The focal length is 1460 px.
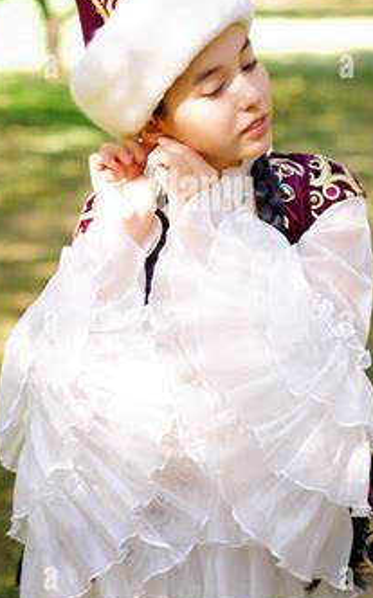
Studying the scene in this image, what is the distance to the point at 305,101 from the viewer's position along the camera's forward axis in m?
20.3

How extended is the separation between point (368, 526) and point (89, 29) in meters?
1.20

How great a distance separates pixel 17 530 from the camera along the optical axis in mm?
3105

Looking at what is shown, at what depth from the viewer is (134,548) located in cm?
292

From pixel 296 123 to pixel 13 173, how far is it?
4.74 meters

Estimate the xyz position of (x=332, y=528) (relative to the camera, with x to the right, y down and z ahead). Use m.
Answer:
(0.29, 0.46, 2.92)

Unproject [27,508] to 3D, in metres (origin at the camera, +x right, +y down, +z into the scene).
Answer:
(-0.32, 0.43, 2.98)

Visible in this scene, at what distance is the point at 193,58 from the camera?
2936mm

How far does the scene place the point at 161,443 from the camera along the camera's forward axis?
113 inches

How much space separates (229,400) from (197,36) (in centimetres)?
72

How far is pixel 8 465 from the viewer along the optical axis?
3163 millimetres

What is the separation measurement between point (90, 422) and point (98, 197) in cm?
48

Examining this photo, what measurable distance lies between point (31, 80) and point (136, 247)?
19693 mm

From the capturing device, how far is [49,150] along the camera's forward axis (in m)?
15.8

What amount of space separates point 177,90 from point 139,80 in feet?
0.30

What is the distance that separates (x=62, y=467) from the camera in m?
2.90

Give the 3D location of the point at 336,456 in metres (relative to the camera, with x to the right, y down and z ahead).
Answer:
(0.29, 0.31, 2.87)

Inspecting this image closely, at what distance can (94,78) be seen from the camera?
2.97m
